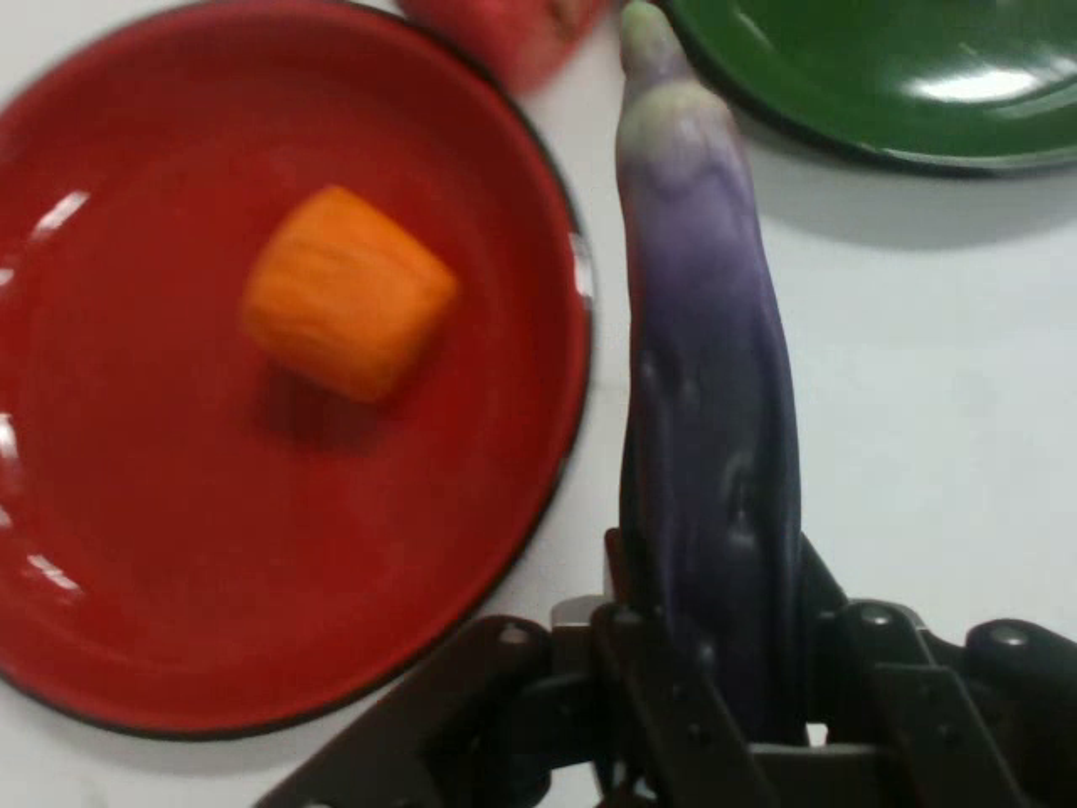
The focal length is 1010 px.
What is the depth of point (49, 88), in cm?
33.0
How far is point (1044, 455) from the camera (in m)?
0.304
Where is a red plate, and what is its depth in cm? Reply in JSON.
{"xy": [153, 556], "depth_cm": 32.0}
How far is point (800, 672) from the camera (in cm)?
14.9
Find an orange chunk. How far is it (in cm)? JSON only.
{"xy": [345, 292], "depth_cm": 28.8}
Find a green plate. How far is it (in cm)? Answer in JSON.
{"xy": [875, 76], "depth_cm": 33.4}
